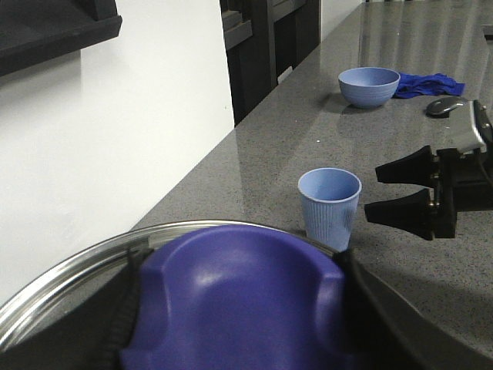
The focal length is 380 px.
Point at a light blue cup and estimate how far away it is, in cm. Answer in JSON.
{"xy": [329, 190], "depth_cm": 53.0}
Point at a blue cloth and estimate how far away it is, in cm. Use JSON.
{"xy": [413, 85], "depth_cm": 96.2}
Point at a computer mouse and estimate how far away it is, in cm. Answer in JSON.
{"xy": [441, 108], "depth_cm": 83.7}
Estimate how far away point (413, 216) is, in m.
0.397
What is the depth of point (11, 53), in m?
0.342
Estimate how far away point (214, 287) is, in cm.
9.8
